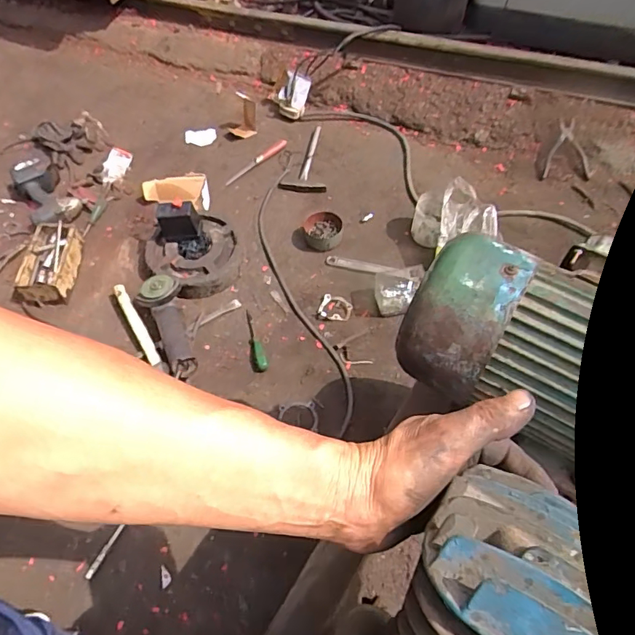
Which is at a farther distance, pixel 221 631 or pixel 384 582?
pixel 221 631

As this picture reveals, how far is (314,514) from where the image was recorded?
10.69 inches

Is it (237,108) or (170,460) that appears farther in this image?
(237,108)

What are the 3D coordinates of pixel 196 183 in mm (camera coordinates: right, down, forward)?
(-343, -380, 1384)

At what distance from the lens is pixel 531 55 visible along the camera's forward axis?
5.403 feet

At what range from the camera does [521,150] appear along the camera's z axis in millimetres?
1542

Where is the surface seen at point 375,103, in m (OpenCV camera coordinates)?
(0.189, -0.704, 1.601)

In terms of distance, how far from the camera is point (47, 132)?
1.526 meters

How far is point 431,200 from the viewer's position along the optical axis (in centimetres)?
131.7

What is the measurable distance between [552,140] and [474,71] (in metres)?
0.368

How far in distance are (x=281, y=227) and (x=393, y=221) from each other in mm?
316

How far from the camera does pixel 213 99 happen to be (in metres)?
1.668

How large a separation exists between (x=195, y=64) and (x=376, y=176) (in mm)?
782

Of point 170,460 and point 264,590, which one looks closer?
point 170,460

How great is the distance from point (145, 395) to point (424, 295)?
30.1 cm

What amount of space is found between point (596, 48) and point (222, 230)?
6.277 ft

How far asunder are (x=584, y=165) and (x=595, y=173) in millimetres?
39

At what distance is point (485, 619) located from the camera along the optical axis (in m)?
0.221

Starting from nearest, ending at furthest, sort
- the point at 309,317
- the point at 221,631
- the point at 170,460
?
the point at 170,460 → the point at 221,631 → the point at 309,317

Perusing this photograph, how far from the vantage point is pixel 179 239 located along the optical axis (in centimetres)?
124.3

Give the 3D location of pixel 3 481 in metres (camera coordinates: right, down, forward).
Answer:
(-0.146, 0.076, 0.227)

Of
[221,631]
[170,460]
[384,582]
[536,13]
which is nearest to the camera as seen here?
[170,460]

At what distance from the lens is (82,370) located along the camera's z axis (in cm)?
24.5
